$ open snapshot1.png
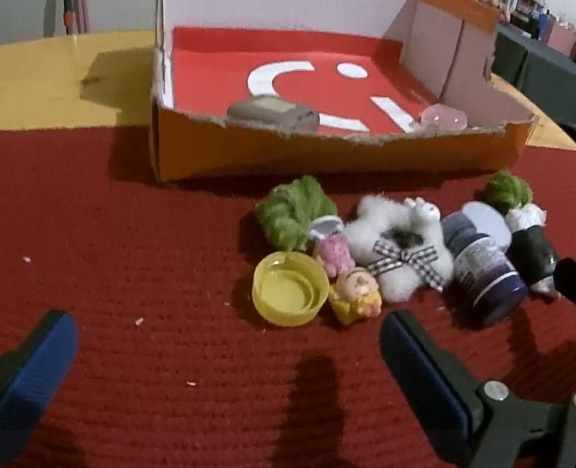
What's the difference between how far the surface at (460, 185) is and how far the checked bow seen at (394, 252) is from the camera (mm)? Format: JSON {"result_mm": 73}
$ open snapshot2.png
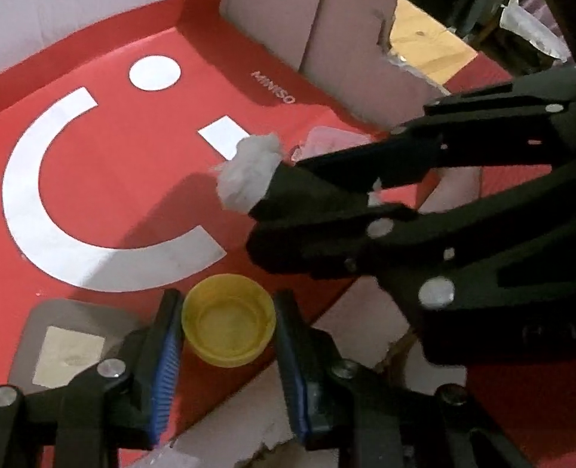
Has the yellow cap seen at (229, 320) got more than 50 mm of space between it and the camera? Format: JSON {"result": true}
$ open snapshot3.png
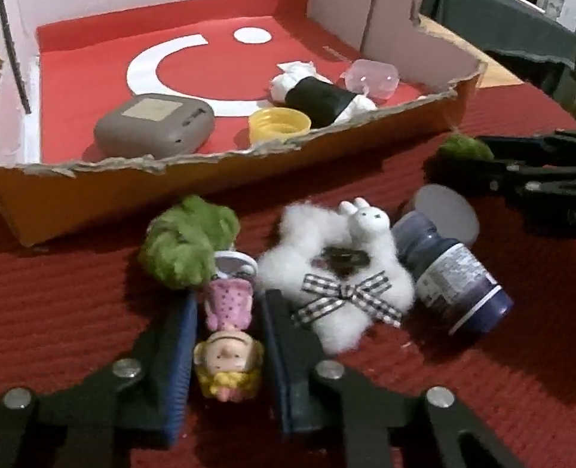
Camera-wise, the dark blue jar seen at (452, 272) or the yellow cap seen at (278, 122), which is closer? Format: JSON {"result": "dark blue jar"}
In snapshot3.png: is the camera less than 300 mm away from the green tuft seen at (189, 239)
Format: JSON {"result": true}
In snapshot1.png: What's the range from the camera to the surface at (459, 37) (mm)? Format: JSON {"result_mm": 287}
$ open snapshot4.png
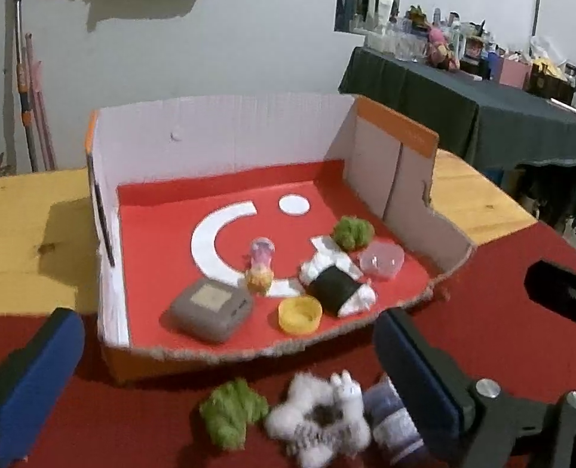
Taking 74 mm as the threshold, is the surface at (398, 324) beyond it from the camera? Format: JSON {"result": true}
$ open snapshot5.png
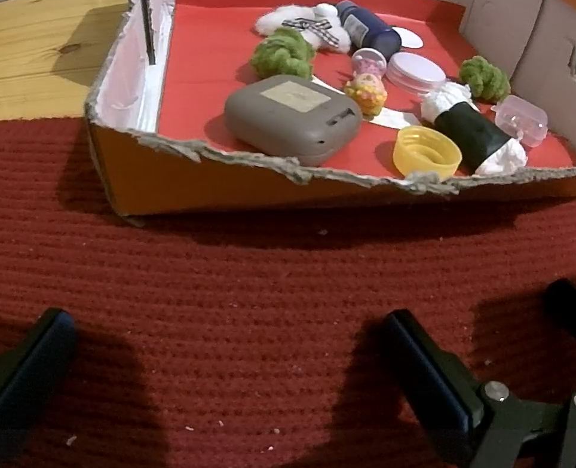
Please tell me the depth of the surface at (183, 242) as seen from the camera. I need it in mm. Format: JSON {"result_mm": 129}
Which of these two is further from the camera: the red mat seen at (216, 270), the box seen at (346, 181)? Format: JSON {"result": "red mat"}
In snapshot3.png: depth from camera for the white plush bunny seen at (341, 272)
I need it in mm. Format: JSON {"result_mm": 137}
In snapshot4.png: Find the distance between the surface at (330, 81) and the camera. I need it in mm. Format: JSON {"result_mm": 1192}
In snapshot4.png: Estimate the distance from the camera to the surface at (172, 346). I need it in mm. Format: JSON {"result_mm": 216}
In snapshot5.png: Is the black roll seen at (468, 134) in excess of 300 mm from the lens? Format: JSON {"result": false}
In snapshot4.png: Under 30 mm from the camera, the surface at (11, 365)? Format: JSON {"result": false}
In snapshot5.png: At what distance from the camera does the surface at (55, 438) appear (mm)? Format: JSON {"result_mm": 82}
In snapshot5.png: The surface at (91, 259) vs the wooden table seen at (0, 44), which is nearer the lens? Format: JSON {"result": "surface at (91, 259)"}
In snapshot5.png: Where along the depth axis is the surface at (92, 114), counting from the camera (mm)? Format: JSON {"result_mm": 84}
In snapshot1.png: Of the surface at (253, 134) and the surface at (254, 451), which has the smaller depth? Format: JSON {"result": "surface at (254, 451)"}
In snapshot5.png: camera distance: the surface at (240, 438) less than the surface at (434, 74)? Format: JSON {"result": true}
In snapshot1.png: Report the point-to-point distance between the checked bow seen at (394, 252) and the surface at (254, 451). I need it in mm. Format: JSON {"result_mm": 105}
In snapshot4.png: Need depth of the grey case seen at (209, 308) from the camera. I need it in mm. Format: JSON {"result_mm": 222}
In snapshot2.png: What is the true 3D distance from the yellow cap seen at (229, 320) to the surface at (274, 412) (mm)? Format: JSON {"result_mm": 35}
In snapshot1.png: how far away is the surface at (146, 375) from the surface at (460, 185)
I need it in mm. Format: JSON {"result_mm": 228}
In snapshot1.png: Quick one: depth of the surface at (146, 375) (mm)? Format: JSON {"result_mm": 123}
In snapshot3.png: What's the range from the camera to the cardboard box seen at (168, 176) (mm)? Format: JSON {"result_mm": 119}
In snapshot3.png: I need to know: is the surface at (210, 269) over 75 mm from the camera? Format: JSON {"result": true}
